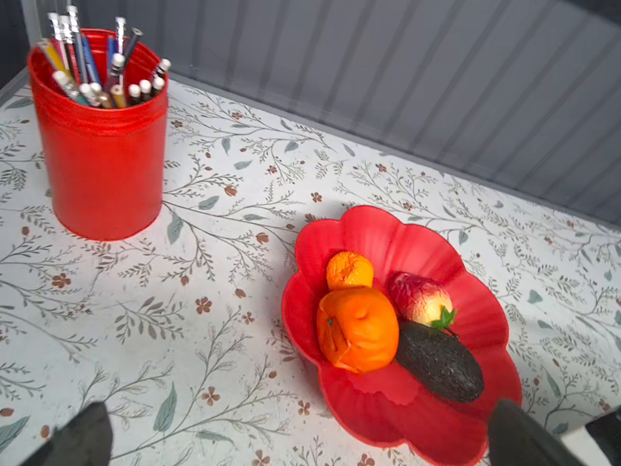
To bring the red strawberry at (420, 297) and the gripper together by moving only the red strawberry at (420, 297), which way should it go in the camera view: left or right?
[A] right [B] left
[B]
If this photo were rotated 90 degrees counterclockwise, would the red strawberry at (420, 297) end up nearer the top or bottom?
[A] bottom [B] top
[B]
